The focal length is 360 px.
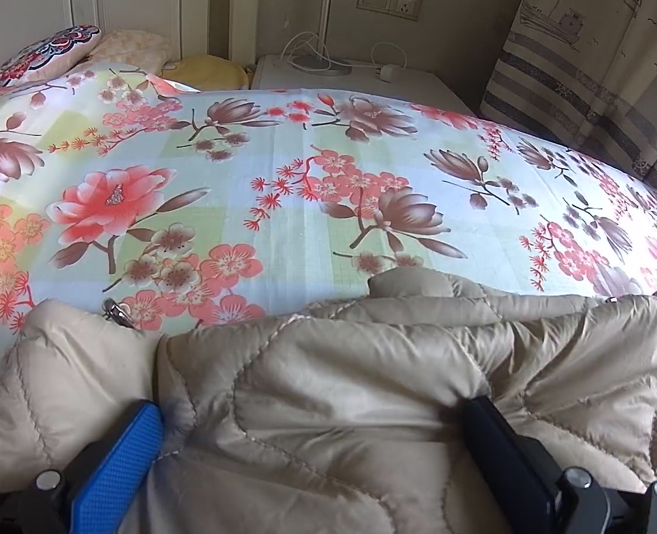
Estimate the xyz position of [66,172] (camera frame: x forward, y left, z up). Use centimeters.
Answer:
(20.8, 18.9, 7.5)

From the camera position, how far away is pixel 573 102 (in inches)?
24.64

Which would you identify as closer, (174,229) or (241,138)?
(174,229)

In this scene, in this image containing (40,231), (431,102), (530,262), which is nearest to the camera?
(40,231)

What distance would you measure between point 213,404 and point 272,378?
20 millimetres

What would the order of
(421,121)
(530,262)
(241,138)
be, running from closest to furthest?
(530,262), (241,138), (421,121)

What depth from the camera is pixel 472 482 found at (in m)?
0.085

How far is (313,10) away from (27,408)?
1.025 m

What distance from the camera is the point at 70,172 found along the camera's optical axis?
8.24 inches

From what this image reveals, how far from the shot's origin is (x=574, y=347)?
0.104 metres

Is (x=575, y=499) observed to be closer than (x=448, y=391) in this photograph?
Yes

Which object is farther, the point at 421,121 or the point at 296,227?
the point at 421,121

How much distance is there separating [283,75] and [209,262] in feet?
2.431

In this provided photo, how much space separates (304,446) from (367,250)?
0.128 metres

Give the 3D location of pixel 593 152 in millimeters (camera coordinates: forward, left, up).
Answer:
(594, -568, 261)

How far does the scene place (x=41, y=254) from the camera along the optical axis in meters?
0.165

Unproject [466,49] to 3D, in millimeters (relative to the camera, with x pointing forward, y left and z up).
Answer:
(892, -416, 664)

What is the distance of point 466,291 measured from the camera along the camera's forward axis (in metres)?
0.126

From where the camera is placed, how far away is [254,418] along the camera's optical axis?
0.093 meters

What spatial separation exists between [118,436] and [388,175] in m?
0.231

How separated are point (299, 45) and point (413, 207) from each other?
842mm

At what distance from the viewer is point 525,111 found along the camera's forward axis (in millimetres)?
723

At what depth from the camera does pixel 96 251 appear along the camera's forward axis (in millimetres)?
174
